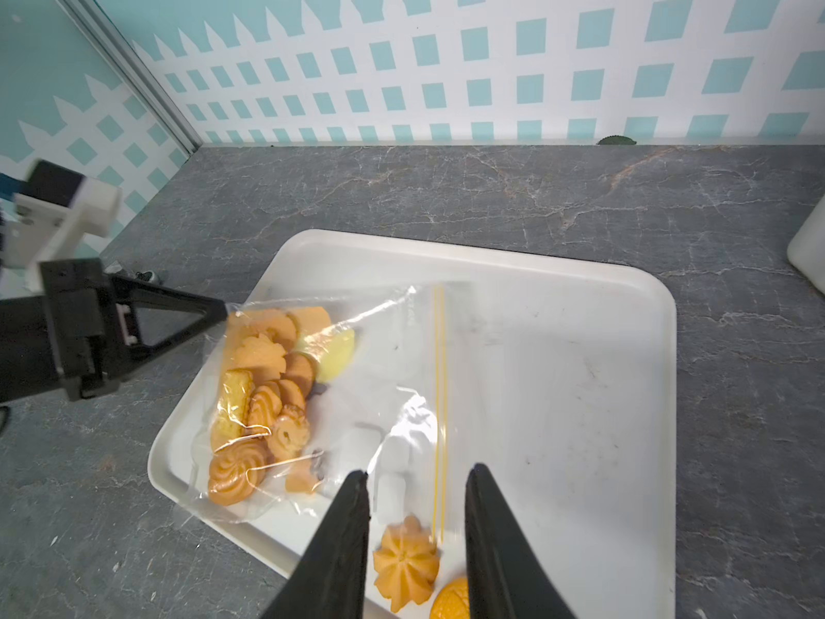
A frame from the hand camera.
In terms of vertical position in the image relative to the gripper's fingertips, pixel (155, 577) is further down.
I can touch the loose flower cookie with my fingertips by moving 0.5 centimeters left, 14.2 centimeters down and 6.0 centimeters forward.
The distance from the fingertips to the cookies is 22.0 centimeters.
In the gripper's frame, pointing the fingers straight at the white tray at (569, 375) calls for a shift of 11.5 centimeters right and 7.4 centimeters down.
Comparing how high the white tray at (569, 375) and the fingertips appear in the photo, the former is higher.
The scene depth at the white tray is 25.8 centimeters.
